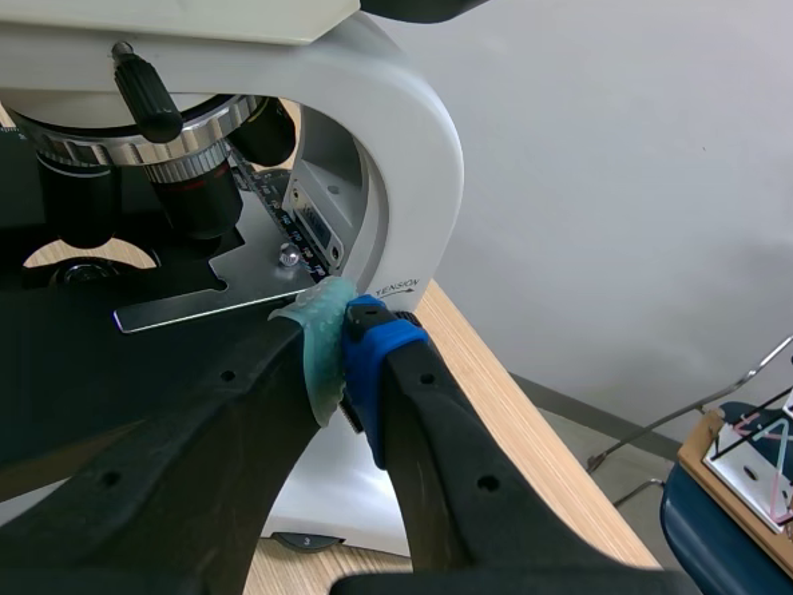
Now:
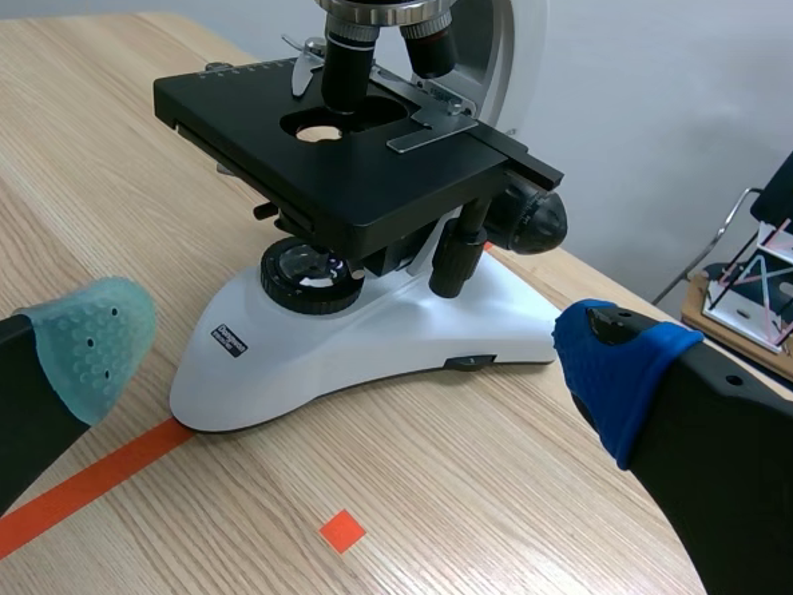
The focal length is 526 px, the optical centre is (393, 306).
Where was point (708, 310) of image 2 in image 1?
[710, 459]
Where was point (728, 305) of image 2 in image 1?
[736, 459]
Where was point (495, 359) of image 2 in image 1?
[344, 542]
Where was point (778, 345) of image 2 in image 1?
[781, 525]
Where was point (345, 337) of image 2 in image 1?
hidden
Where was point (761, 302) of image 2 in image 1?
[775, 465]
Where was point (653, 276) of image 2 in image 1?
[669, 391]
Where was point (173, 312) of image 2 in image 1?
out of view
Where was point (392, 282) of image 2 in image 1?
hidden
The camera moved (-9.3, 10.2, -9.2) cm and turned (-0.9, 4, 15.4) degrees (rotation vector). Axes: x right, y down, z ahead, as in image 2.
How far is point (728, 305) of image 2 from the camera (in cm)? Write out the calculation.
Same point in image 1: (736, 459)
Lens distortion: small
Corrected for the turn = (736, 459) rotated by (0.9, -4, -15.4) degrees = (711, 357)
Shift in y = 357 - 305 = 52 px
Pixels from centre = 357 - 306 = 51 px
Depth = (focal length × move down - pixels from centre × move ahead) / shift = (526 × 10.2 - 51 × (-9.2)) / 52 = (5365.2 - (-469.2)) / 52 = 5834.4 / 52 = 112.2 cm
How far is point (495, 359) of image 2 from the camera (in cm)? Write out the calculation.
Same point in image 1: (344, 542)
Lens distortion: small
Corrected for the turn = (344, 542) rotated by (0.9, -4, -15.4) degrees = (371, 543)
Shift in y = 543 - 359 = 184 px
Pixels from centre = 543 - 306 = 237 px
Depth = (focal length × move down - pixels from centre × move ahead) / shift = (526 × 10.2 - 237 × (-9.2)) / 184 = (5365.2 - (-2180.4)) / 184 = 7545.6 / 184 = 41.0 cm
